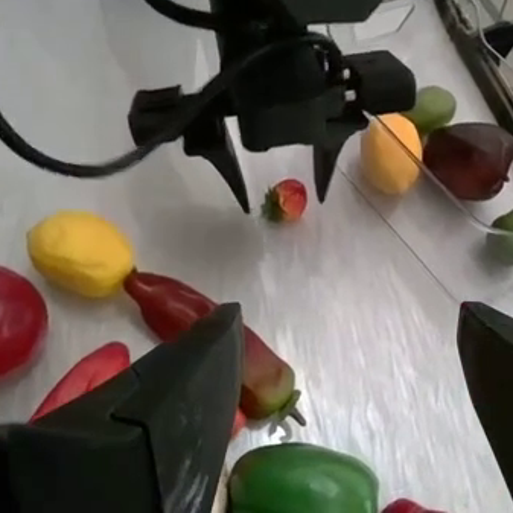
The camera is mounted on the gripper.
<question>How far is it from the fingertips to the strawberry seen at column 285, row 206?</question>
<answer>10.8 in</answer>
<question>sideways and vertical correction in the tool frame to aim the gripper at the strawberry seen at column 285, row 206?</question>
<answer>left: 1.0 in, down: 2.1 in</answer>
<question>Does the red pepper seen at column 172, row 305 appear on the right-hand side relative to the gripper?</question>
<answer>no</answer>
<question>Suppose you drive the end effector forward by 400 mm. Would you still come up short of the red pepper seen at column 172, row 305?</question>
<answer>no</answer>
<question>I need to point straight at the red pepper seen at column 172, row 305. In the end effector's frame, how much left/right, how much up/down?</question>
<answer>left: 3.6 in, down: 3.5 in</answer>
